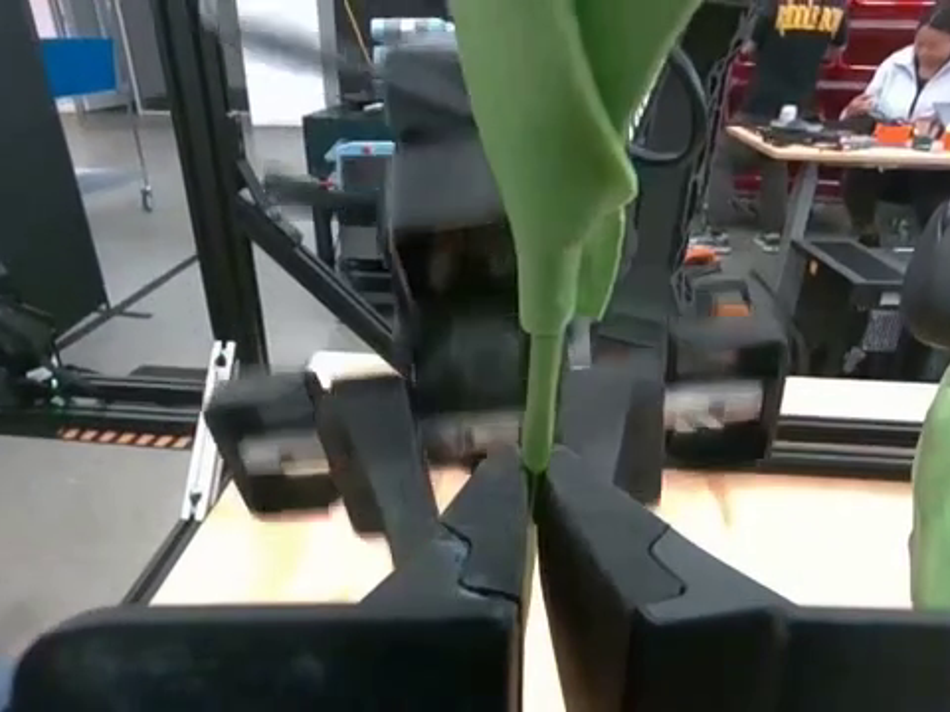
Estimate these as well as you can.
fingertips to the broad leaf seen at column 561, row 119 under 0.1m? yes
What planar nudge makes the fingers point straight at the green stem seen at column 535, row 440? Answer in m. Jog 0.00m left and 0.01m up.
